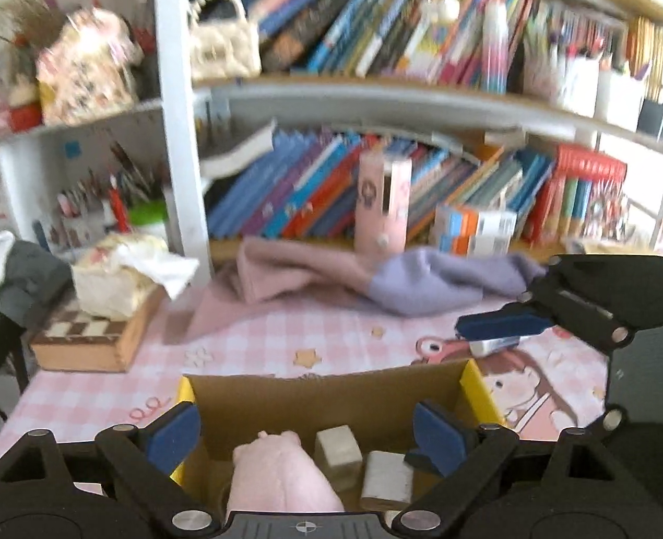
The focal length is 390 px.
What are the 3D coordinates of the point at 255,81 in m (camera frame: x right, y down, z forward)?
(-0.104, -0.272, 0.507)

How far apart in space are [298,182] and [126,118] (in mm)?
451

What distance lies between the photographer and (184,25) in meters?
0.435

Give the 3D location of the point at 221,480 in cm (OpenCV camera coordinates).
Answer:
(-9.8, 18.8, 30.3)

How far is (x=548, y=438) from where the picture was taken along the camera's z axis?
0.355m

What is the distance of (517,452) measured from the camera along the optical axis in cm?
7.9

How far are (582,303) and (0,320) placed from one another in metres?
0.713

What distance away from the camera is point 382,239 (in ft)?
1.979

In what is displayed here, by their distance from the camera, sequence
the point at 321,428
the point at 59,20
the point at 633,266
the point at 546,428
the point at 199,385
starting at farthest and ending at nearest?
the point at 59,20 → the point at 546,428 → the point at 321,428 → the point at 199,385 → the point at 633,266

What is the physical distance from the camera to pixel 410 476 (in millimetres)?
296

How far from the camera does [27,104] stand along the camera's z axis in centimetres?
49.2

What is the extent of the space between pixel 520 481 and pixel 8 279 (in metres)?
0.711

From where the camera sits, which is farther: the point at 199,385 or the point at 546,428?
the point at 546,428

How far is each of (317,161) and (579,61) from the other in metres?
0.482

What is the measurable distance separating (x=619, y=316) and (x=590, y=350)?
0.454 m

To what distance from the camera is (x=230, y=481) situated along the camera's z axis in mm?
301

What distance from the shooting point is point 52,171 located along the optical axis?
70.7 centimetres

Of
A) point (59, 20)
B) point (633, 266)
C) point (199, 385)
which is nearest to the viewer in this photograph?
point (633, 266)

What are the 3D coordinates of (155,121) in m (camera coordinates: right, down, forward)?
(-0.371, -0.328, 0.739)

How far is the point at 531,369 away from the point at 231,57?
58.7cm

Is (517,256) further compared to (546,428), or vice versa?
(517,256)

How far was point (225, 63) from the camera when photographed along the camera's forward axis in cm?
48.2

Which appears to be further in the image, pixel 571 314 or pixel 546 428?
pixel 546 428
